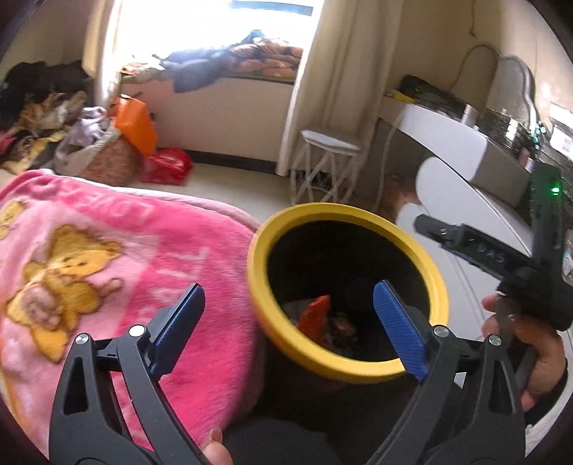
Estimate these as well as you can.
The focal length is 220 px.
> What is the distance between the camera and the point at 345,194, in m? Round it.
1.21 metres.
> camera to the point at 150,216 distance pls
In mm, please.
282 millimetres.
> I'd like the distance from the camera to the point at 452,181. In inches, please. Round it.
20 inches.
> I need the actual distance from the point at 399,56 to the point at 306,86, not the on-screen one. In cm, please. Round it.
66 centimetres.
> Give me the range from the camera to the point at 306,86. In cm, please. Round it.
96 centimetres.
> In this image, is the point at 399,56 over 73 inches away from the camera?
No.
